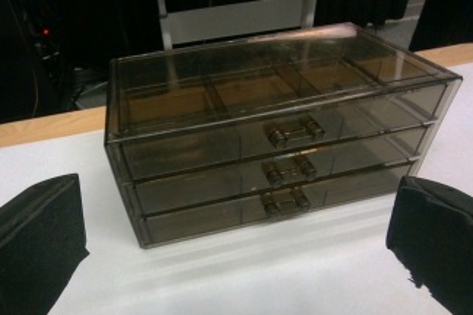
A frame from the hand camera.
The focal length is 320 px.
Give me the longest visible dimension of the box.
23cm
